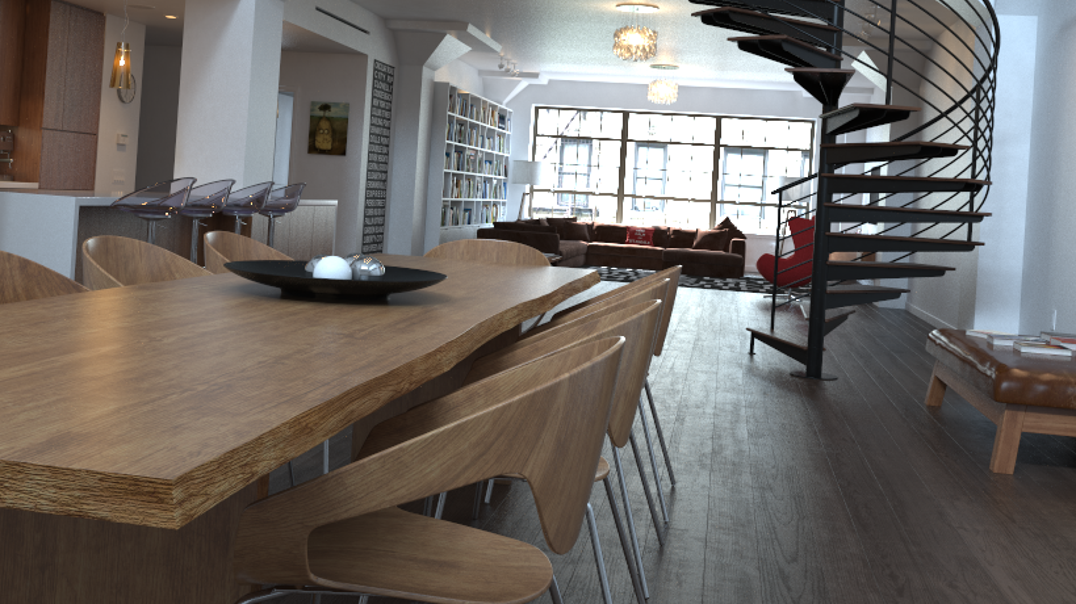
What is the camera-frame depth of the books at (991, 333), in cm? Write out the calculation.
Edges: (965, 332), (1016, 336)
Physical span across the view ≈ 26.9 cm
Span in pixels = √((1016 - 965)² + (336 - 332)²) = 51 px
Focal length ≈ 1170 px
Distance from the camera = focal length · physical span / span in pixels = 1170 · 26.9 / 51 = 617.1 cm
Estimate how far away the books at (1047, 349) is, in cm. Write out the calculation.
Edges: (1014, 348), (1073, 352)
Physical span across the view ≈ 28.4 cm
Span in pixels = √((1073 - 1014)² + (352 - 348)²) = 59 px
Distance from the camera = focal length · physical span / span in pixels = 1170 · 28.4 / 59 = 563.2 cm
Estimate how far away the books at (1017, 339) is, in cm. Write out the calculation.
Edges: (987, 339), (1047, 341)
Physical span across the view ≈ 30.0 cm
Span in pixels = √((1047 - 987)² + (341 - 339)²) = 60 px
Distance from the camera = focal length · physical span / span in pixels = 1170 · 30.0 / 60 = 585.0 cm
